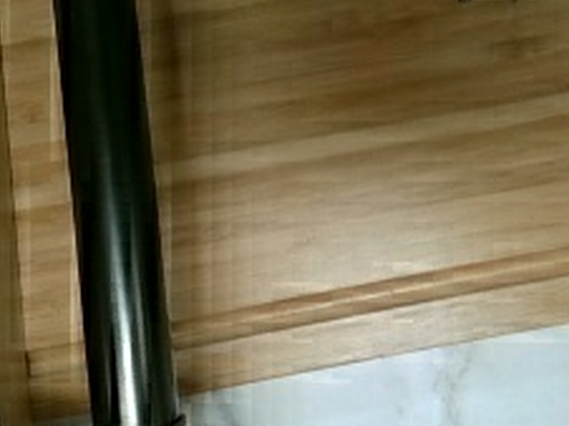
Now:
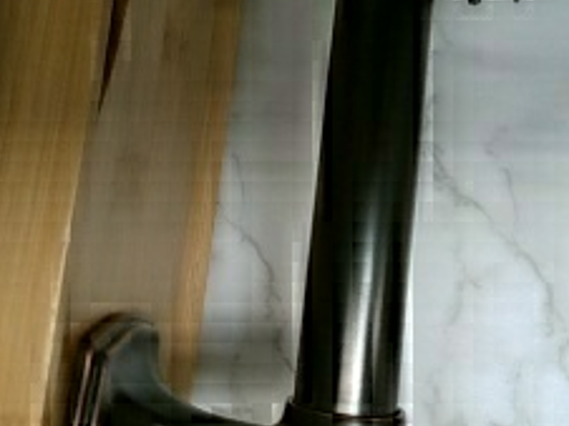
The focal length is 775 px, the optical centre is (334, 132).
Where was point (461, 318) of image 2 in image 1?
out of view
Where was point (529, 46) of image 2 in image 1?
out of view
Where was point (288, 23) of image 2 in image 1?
out of view
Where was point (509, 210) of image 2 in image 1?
out of view
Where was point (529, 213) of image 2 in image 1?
out of view
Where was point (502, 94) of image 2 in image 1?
out of view
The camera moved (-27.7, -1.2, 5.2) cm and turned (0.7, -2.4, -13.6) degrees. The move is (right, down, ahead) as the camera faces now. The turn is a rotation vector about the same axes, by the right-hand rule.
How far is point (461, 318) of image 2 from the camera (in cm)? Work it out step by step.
In image 1: out of view, so can't triangulate
Estimated depth ≈ 23.3 cm
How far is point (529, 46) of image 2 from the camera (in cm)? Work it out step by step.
In image 1: out of view, so can't triangulate
Estimated depth ≈ 24.1 cm
